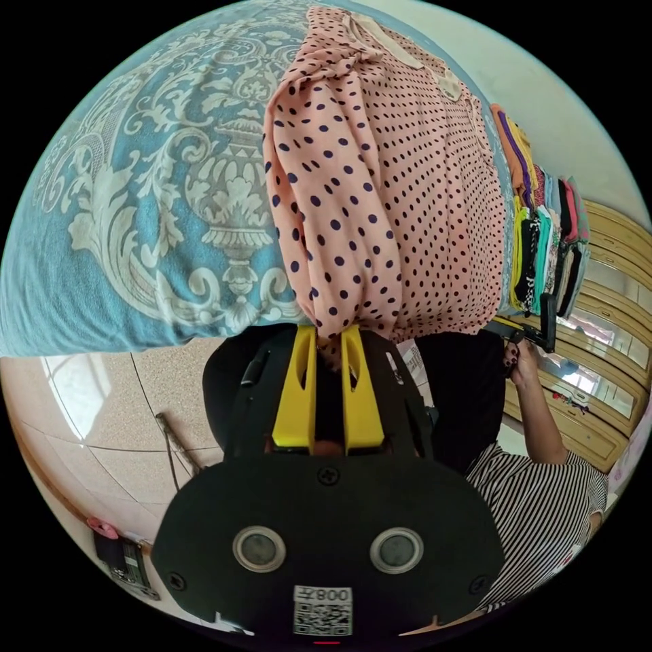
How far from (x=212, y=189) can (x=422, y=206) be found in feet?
0.709

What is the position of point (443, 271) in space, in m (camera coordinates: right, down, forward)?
(0.157, -0.081, 0.222)

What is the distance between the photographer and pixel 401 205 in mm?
165

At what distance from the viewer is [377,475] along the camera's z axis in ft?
0.151

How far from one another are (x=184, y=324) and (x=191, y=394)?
0.786 meters

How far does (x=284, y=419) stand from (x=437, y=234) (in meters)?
0.263

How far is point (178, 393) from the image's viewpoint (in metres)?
0.643

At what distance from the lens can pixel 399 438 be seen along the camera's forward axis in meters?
0.061

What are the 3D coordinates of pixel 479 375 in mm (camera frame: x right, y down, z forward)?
(360, 106, 361)

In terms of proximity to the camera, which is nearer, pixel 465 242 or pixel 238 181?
pixel 238 181

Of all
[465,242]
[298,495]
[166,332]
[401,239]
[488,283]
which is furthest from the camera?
[488,283]

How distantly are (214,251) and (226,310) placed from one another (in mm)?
41

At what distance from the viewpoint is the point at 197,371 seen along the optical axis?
656 millimetres

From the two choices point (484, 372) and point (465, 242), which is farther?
point (484, 372)

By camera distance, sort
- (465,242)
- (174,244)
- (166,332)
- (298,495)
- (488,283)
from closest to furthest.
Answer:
(298,495), (174,244), (166,332), (465,242), (488,283)

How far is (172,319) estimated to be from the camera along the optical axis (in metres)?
0.107

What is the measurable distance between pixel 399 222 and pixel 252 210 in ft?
0.460

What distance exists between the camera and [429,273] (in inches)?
8.14

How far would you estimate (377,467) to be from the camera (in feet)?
0.157

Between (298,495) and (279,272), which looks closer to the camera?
(298,495)

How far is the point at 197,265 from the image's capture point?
10.3 centimetres

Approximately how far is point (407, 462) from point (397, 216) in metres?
0.200

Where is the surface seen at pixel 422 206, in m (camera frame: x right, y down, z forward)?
(0.113, -0.149, 0.182)
